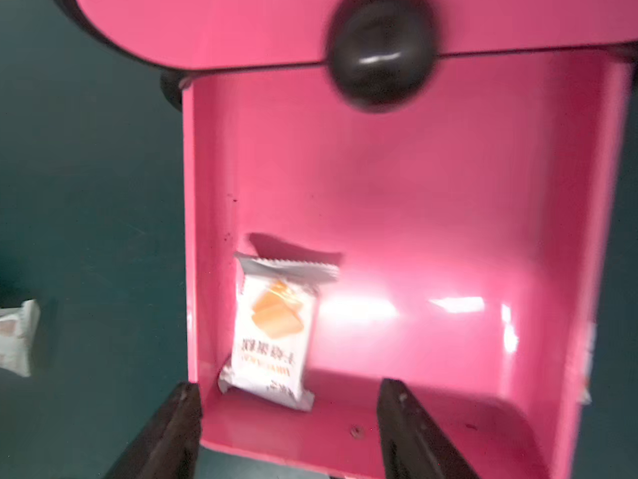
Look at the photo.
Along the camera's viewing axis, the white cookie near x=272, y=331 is 7 inches out.
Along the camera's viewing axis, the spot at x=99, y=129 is 11 inches out.
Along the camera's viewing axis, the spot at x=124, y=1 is 4 inches out.
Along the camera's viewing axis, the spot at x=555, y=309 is 7 inches out.
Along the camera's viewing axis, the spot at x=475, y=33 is 4 inches out.
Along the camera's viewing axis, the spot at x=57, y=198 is 11 inches out.
